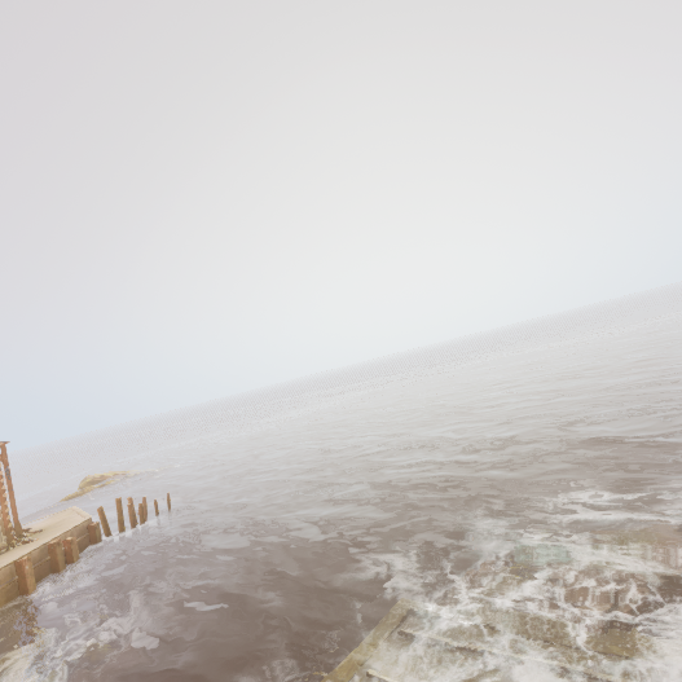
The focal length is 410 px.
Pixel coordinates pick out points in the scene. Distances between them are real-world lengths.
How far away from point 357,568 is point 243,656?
451 centimetres

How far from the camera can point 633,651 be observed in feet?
24.5

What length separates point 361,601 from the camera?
12682 millimetres

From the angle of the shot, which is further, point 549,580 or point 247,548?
point 247,548

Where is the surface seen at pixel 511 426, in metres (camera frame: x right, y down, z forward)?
(11.85, 5.94, 28.60)

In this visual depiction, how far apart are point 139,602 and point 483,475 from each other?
15763 mm

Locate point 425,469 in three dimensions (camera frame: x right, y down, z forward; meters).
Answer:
(4.89, 7.42, 24.08)

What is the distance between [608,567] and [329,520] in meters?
12.4

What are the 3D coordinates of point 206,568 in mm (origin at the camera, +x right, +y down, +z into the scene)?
(-5722, 9738, 18184)

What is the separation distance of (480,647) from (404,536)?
7.81 meters

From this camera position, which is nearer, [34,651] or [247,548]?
[34,651]

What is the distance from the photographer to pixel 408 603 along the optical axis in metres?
10.6

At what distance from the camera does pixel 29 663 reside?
13.4m

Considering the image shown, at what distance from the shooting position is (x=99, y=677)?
1183 centimetres

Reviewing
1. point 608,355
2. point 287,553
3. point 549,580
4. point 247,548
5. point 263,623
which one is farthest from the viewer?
point 608,355

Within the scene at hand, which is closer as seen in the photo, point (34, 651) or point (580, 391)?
point (34, 651)

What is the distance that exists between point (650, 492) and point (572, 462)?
4.64m

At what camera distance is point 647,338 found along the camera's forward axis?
5766 centimetres

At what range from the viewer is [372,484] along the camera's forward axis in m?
23.8

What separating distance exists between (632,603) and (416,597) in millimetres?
5514

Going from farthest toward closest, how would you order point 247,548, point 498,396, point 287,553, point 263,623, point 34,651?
point 498,396 > point 247,548 > point 287,553 > point 34,651 > point 263,623

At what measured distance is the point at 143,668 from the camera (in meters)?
11.8

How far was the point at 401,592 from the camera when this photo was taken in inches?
496
